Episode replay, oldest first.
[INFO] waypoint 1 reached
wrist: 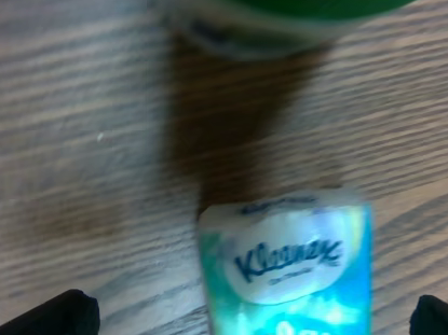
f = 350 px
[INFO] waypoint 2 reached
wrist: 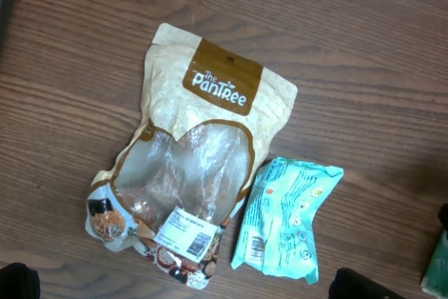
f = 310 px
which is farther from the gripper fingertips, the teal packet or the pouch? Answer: The teal packet
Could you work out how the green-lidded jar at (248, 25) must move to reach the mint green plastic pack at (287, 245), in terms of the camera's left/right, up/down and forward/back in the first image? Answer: Right: 1.1 centimeters, down: 6.6 centimeters and back: 0.9 centimeters
